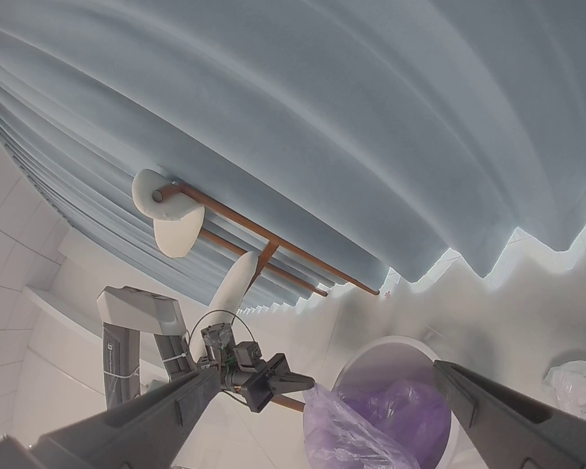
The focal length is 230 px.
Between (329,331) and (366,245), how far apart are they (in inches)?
19.00

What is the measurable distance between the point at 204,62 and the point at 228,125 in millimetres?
126

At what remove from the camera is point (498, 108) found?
17.3 centimetres

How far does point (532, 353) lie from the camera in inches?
9.28

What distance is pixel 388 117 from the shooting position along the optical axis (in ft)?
0.971

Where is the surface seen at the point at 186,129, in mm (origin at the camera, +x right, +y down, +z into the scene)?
(-206, -201, 416)

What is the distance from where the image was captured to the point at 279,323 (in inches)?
53.33

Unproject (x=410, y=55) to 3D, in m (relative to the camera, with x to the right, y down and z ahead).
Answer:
(0.131, -0.220, 0.218)

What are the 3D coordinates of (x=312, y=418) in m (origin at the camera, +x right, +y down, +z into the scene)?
(0.020, 0.270, 0.280)

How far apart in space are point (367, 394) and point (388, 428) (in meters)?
0.104

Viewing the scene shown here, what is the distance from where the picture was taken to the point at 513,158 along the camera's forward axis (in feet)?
0.702

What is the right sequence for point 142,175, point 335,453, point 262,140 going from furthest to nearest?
1. point 142,175
2. point 262,140
3. point 335,453

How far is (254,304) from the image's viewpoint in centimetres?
179.0

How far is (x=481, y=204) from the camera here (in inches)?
13.39

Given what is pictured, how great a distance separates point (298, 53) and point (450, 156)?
10.80 inches

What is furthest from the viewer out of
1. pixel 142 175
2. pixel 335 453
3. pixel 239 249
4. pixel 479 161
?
pixel 239 249

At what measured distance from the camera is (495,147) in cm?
23.2

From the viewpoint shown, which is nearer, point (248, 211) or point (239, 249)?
point (248, 211)

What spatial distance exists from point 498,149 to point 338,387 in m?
0.441

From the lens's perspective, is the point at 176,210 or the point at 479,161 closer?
the point at 479,161

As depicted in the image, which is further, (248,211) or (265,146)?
(248,211)

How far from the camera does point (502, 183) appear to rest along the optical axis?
0.287 m

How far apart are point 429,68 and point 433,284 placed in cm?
51.6
